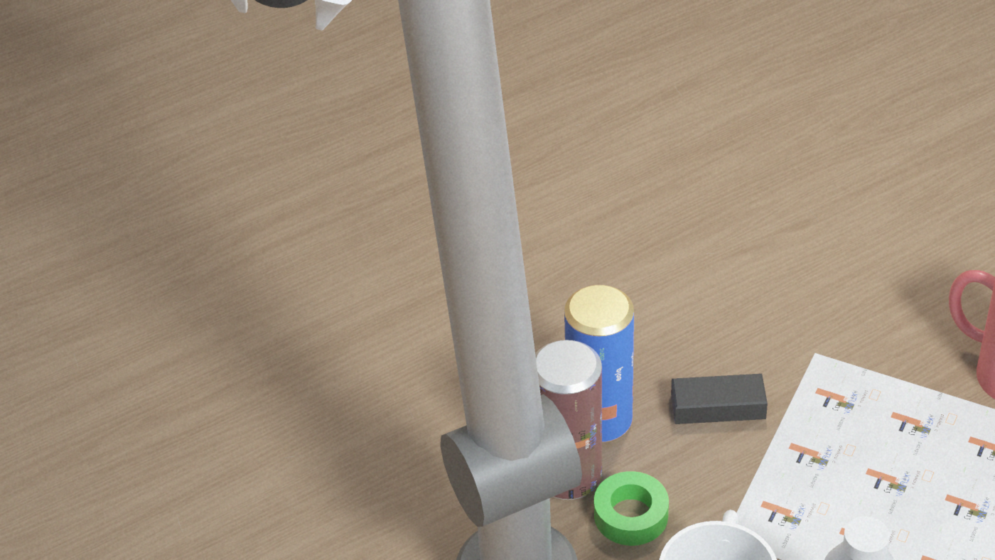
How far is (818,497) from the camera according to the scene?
1.496m

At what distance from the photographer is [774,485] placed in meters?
1.506

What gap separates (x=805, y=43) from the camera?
6.191ft

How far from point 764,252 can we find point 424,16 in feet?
2.184

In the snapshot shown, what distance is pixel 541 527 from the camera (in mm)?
1360

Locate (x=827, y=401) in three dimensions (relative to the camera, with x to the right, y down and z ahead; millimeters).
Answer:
(268, 98, 1564)

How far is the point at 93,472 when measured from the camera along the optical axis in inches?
60.76

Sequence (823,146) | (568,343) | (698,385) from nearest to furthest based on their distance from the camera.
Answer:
(568,343) < (698,385) < (823,146)

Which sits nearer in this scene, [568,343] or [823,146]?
[568,343]

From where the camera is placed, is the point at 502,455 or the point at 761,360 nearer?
the point at 502,455

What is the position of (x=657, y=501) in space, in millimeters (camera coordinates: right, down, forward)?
(123, 170, 1476)

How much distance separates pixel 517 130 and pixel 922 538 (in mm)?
573

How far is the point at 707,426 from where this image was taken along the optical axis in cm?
155.1

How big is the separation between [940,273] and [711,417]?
10.42 inches

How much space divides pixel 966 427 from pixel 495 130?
22.79 inches

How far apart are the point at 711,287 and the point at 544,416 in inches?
15.20

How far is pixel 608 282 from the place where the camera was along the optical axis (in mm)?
1669

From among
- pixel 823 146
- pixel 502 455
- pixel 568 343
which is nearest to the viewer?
pixel 502 455

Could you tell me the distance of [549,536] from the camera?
138.4cm

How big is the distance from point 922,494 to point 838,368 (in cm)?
14.1

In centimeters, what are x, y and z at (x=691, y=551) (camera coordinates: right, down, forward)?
(13.8, 19.3, 136.5)

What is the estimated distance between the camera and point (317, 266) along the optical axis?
169.7cm

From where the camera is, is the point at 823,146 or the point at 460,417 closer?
the point at 460,417
